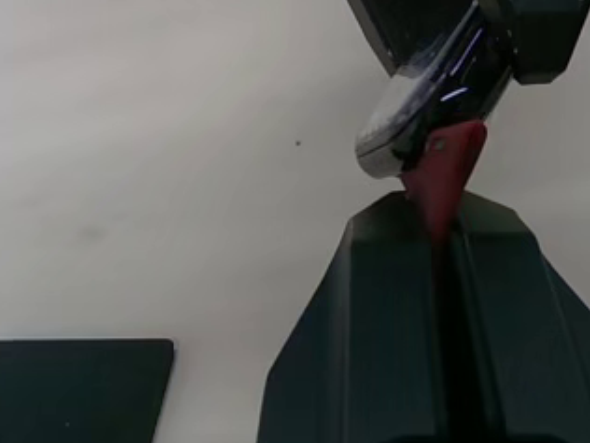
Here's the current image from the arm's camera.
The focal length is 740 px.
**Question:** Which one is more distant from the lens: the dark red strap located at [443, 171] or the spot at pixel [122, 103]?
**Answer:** The spot at pixel [122, 103]

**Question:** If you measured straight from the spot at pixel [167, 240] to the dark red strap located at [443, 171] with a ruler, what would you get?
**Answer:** Roughly 119mm

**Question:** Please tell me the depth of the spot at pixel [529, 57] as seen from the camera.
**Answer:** Roughly 76mm

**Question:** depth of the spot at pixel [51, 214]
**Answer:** Roughly 211mm

